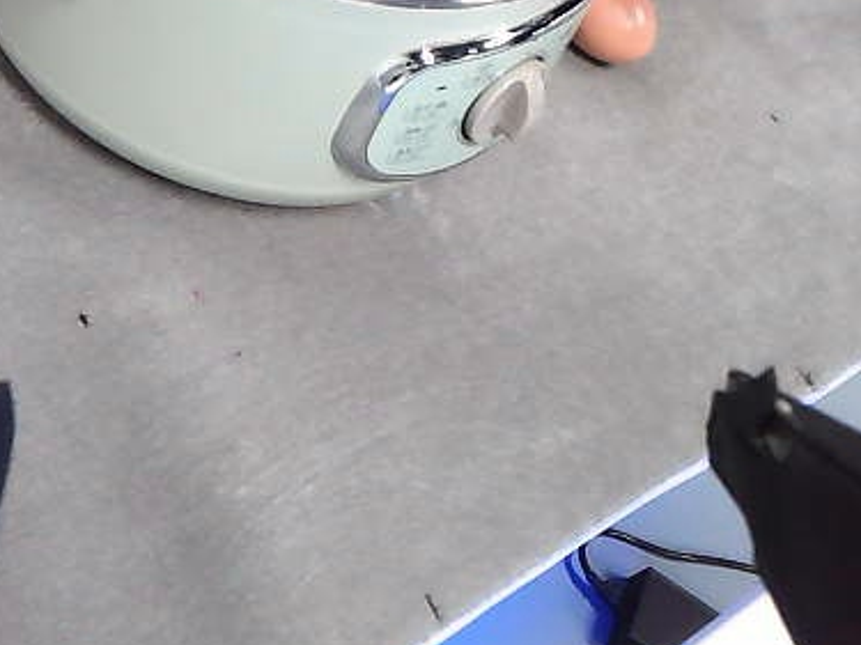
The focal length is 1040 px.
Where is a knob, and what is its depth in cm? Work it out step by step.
Position in the image: (513, 102)
Edge pixels: (475, 140), (545, 70)
Size in the image = √((545 − 475)² + (140 − 70)²) = 99 px
Physical size ≈ 3.6 cm
Depth = focal length × physical size / size in the image = 1040 × 3.6 / 99 = 37.8 cm
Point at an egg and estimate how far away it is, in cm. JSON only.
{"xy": [618, 26], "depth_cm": 54.2}
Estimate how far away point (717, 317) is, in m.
0.482
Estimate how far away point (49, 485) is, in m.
0.343
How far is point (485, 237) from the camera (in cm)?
46.2
